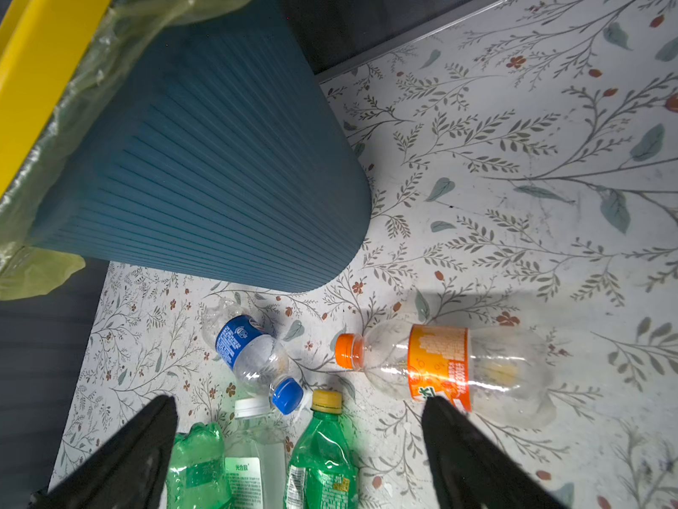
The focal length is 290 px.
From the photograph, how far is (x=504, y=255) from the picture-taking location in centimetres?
28.0

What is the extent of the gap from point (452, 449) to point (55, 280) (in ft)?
0.725

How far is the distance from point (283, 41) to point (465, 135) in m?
0.228

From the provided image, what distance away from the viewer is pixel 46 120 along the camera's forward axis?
0.247 ft

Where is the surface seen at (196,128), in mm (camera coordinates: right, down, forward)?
(-68, -56, 127)

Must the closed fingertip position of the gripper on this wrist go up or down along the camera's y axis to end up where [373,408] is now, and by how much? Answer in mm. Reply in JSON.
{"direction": "down", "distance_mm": 93}

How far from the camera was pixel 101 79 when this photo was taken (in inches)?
3.08

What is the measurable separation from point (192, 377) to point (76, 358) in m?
0.447

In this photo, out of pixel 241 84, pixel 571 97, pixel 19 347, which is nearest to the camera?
pixel 241 84

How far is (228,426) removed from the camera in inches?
14.05

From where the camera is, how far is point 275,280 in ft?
0.925

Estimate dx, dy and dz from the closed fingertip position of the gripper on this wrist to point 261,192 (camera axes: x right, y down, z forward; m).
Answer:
(-0.037, -0.087, 0.086)

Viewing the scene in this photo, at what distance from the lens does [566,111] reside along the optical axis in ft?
0.947

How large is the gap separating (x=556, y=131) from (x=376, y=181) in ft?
0.548

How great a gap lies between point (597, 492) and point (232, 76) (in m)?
0.332

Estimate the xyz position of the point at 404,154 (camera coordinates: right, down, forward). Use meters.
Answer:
(0.074, -0.111, 0.348)

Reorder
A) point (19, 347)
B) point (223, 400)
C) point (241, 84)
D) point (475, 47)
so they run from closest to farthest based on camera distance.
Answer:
1. point (241, 84)
2. point (475, 47)
3. point (223, 400)
4. point (19, 347)

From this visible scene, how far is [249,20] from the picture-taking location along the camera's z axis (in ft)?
0.440

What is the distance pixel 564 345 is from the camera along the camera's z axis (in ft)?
0.811

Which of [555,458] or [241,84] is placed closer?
[241,84]

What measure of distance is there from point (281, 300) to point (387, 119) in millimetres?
257

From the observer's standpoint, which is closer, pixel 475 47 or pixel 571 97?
pixel 571 97

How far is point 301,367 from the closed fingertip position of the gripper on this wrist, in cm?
25.5

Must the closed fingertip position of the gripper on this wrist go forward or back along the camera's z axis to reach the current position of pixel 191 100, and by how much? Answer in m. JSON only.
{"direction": "forward", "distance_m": 0.025}

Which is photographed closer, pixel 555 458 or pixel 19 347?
pixel 555 458

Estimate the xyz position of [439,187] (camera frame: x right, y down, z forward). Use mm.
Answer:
(103, -67, 320)

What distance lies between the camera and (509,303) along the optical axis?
0.269 metres
